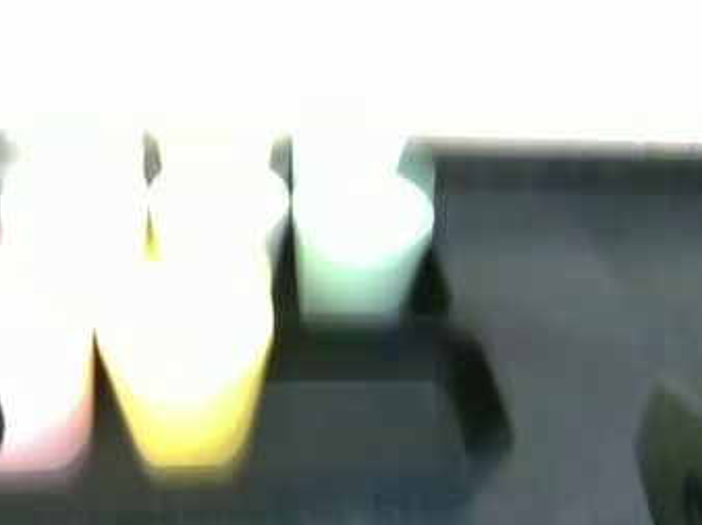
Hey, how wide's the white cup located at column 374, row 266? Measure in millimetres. Just about 68 millimetres.
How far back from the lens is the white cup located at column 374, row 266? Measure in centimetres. Around 34.7 centimetres.
